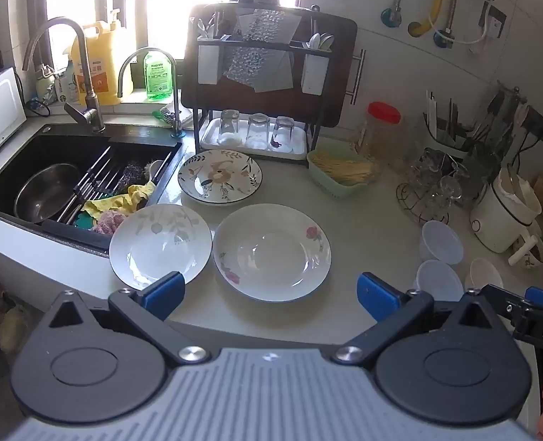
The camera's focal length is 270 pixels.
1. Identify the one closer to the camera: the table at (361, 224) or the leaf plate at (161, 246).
leaf plate
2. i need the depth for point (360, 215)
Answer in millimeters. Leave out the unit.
577
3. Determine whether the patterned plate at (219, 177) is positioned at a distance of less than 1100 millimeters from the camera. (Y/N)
Y.
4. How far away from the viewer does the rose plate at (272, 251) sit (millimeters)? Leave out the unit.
477
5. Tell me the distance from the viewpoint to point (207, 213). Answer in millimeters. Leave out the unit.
527
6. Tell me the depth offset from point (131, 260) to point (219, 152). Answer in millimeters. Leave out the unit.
200
